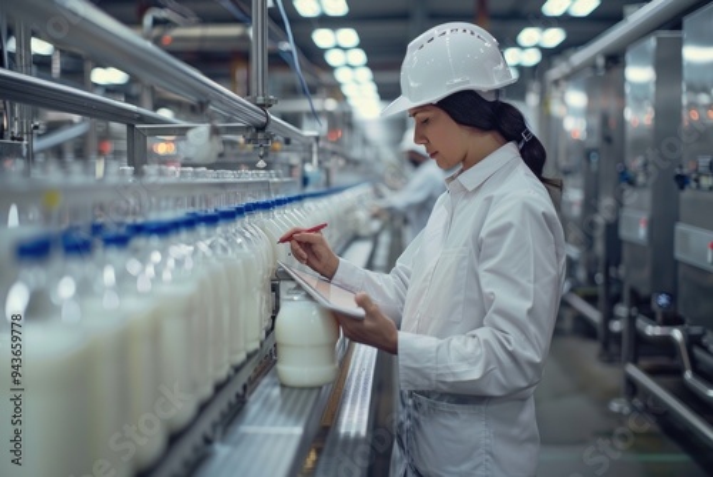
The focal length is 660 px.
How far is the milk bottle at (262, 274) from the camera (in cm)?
133.6
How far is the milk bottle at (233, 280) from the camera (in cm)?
112.3
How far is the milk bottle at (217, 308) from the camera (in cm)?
101.5
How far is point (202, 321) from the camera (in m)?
0.944
